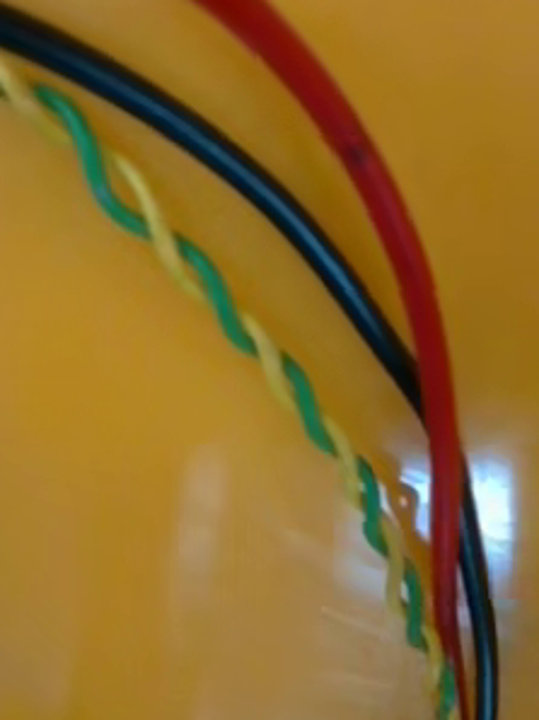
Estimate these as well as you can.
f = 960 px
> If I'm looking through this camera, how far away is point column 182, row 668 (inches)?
Along the camera's viewing axis, point column 182, row 668 is 3.3 in out.
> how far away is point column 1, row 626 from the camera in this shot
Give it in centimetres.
From the viewpoint of this photo, point column 1, row 626 is 8.1 cm away.
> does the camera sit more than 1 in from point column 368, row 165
Yep
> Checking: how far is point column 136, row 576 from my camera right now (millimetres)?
The depth of point column 136, row 576 is 76 mm.
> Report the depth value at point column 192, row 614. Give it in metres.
Along the camera's viewing axis, point column 192, row 614 is 0.078 m out.
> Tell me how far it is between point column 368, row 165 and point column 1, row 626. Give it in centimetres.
From point column 368, row 165 to point column 1, row 626 it is 5.1 cm.
